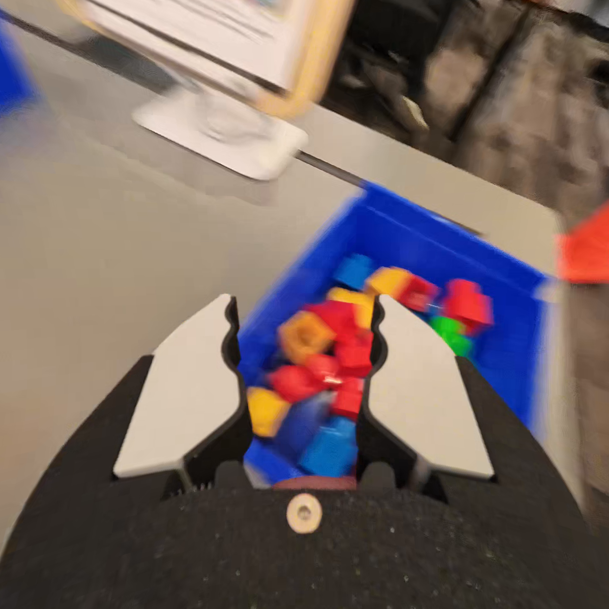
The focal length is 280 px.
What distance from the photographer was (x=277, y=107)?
0.331 m

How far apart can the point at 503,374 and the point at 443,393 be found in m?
0.237

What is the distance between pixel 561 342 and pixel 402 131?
6.473 feet

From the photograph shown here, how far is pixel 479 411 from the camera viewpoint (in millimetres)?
70

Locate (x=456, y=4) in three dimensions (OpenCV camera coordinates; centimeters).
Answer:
(66.7, -129.9, 129.2)

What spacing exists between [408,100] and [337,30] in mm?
1919

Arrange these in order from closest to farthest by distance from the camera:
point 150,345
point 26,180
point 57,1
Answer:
point 150,345 < point 26,180 < point 57,1

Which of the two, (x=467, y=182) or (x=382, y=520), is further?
(x=467, y=182)

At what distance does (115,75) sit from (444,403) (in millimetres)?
709

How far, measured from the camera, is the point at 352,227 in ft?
1.116

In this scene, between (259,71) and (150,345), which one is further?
(259,71)

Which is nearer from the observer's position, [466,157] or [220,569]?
[220,569]

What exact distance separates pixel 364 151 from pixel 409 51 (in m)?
1.385

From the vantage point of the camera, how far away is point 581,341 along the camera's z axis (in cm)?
129.3

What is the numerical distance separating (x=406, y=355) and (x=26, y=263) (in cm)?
40.8

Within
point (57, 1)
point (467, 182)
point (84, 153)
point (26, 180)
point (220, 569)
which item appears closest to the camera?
point (220, 569)

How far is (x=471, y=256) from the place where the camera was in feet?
1.019

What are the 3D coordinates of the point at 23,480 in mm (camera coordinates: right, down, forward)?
(-221, 140, 221)

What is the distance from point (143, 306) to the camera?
1.024ft

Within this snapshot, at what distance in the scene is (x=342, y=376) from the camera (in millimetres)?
279

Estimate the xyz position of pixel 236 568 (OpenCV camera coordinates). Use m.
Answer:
(-0.010, 0.040, 0.041)

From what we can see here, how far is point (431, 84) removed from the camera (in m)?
2.434

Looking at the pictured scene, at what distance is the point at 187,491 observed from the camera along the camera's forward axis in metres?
0.063
